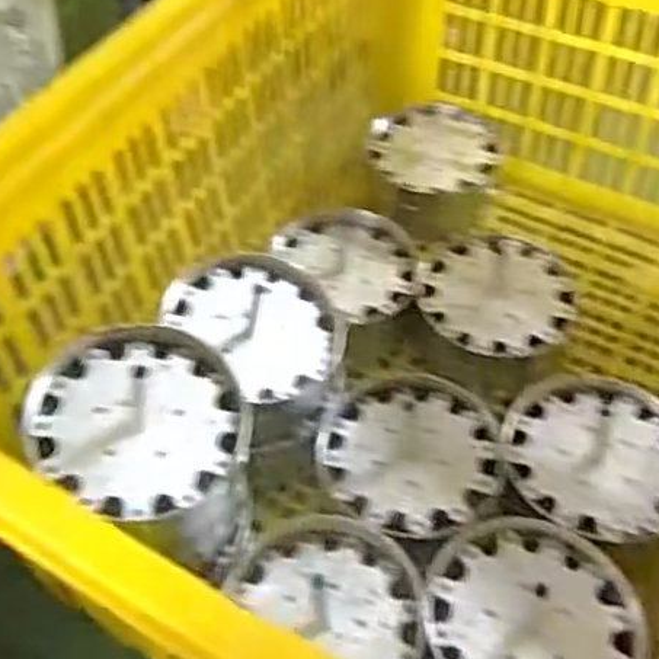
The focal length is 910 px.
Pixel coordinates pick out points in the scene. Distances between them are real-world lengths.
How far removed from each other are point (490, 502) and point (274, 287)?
26.7cm

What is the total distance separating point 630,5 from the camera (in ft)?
3.12

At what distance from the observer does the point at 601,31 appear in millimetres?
988

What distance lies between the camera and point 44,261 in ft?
2.29

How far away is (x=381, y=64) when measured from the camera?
1097 millimetres

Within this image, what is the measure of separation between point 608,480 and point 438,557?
167 millimetres

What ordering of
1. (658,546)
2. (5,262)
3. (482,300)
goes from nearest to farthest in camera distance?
(5,262)
(658,546)
(482,300)

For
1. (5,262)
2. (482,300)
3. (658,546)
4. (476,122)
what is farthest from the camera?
(476,122)

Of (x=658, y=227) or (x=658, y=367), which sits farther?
(x=658, y=227)

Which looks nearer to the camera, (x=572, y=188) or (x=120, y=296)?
(x=120, y=296)

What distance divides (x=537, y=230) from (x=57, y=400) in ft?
2.08

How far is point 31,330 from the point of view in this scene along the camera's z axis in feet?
2.35

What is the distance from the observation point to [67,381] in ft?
2.29

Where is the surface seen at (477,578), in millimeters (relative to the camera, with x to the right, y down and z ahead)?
(118, 196, 776)

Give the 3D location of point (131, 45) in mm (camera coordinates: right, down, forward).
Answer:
(-158, -226, 695)

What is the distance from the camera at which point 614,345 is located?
39.39 inches

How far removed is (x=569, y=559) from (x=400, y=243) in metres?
0.38

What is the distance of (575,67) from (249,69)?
16.02 inches

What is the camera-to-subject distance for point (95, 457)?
0.67 m

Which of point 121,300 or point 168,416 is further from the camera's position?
point 121,300

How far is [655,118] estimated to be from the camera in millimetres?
1032

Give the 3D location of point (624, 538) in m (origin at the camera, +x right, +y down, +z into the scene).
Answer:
(0.245, 0.170, 0.802)

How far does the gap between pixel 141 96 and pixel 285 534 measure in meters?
0.39
